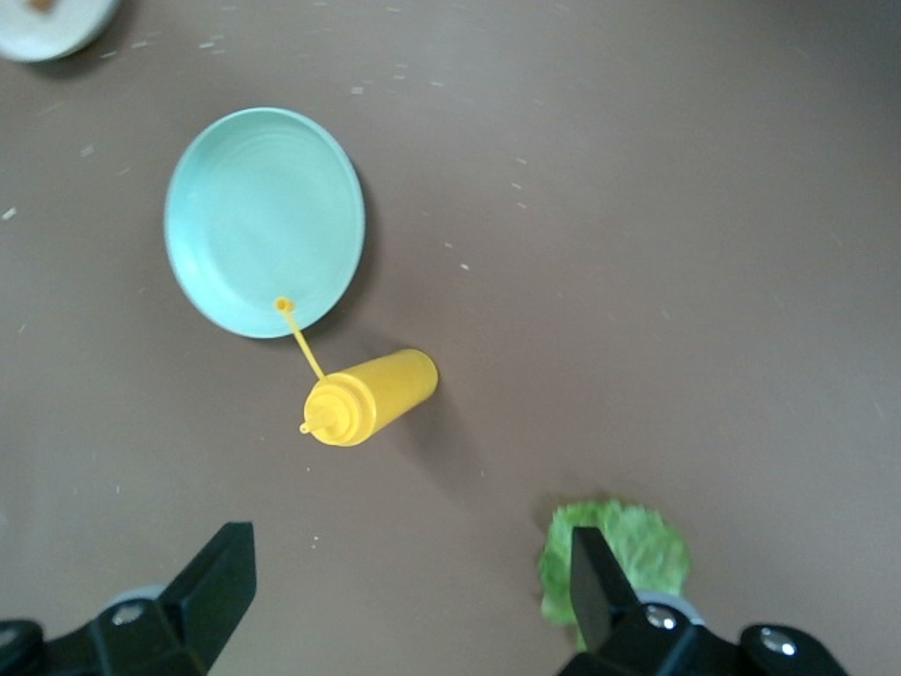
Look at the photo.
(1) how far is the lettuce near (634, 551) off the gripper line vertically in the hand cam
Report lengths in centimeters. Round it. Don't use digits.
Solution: down thirteen centimetres
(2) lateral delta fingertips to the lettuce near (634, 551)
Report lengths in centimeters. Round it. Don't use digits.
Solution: right fifteen centimetres
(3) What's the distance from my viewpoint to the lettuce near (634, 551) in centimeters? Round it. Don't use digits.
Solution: forty-two centimetres
